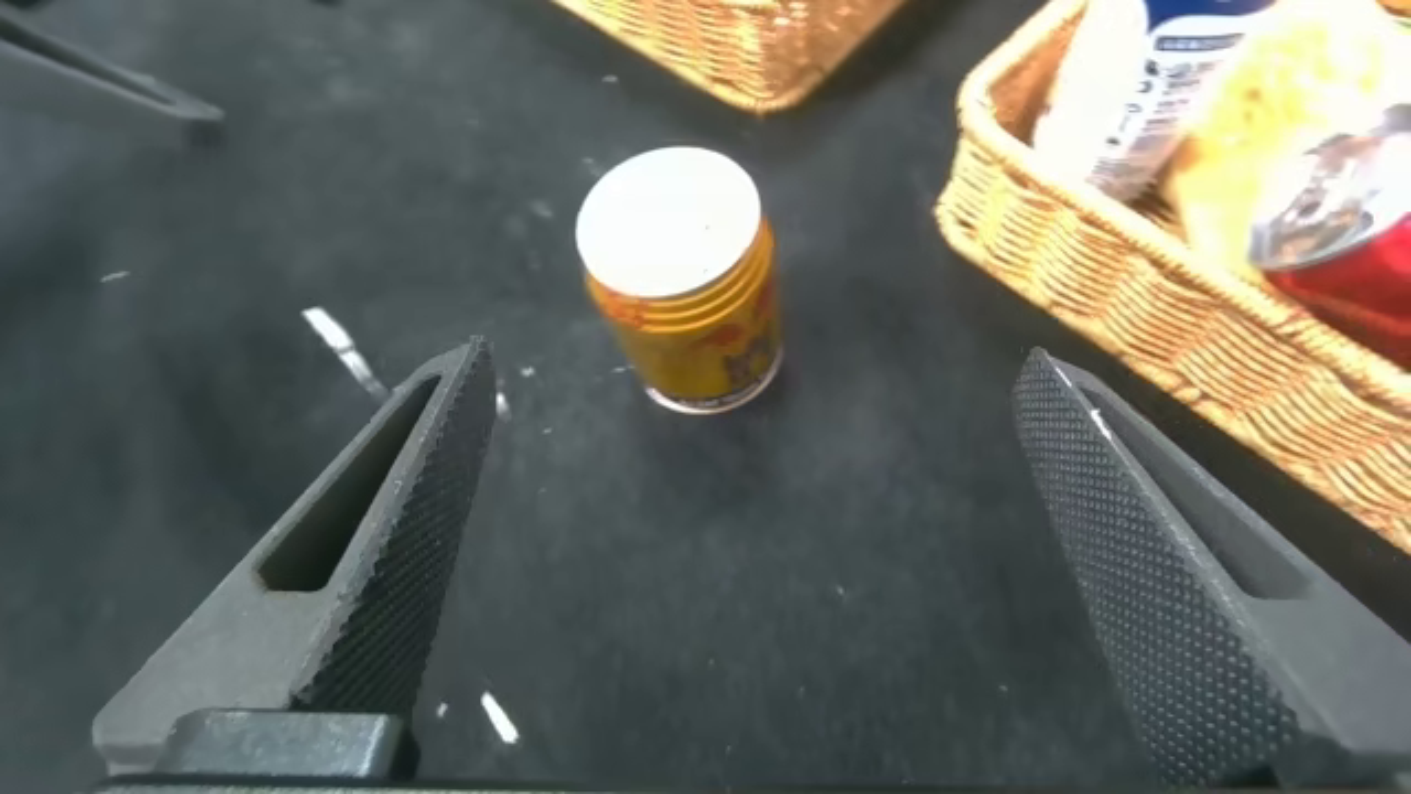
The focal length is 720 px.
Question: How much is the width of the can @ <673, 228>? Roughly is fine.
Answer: Approx. 6 cm

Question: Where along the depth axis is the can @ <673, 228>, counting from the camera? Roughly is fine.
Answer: Approx. 23 cm

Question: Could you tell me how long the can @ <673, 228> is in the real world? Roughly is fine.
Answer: Approx. 11 cm

